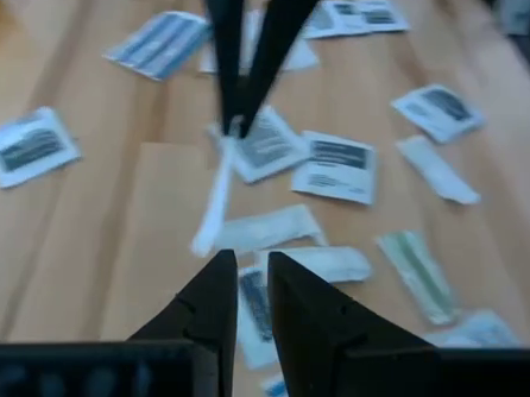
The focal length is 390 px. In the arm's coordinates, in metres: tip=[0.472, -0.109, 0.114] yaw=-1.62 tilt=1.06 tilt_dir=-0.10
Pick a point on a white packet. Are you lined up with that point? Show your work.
White packet: at (450, 188)
Going straight down, the gripper lands at: (223, 367)
Offset right in the image ~ 0.146 m
Offset up in the image ~ 0.108 m
Image right, in the arm's axes = (cos(yaw), sin(yaw)) = (cos(-1.62), sin(-1.62)) = (-0.049, -0.999)
Image up, in the arm's axes = (-sin(yaw), cos(yaw)) = (0.999, -0.049)
Move = offset right * image right + offset up * image up = 0.146 * (-0.049, -0.999) + 0.108 * (0.999, -0.049) = (0.101, -0.151) m
Target = tip + move = (0.472, -0.109) + (0.101, -0.151) = (0.573, -0.260) m
Distance to move = sqrt(0.101**2 + (-0.151)**2) = 0.182 m
Lined up (within 0.02 m)? 0.182 >= 0.02, so no
